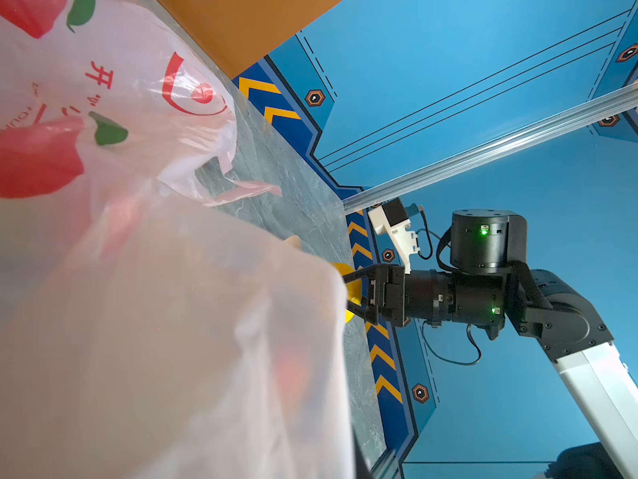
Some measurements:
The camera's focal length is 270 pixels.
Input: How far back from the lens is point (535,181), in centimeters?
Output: Approximately 77.6 cm
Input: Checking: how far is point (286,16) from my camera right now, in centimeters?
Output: Approximately 46.0 cm
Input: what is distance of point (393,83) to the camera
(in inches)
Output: Approximately 23.8 in
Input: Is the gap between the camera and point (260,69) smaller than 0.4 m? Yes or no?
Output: No
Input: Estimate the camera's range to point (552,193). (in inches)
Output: Approximately 29.4 in
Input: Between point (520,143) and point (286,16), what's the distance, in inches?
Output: Approximately 29.6 in
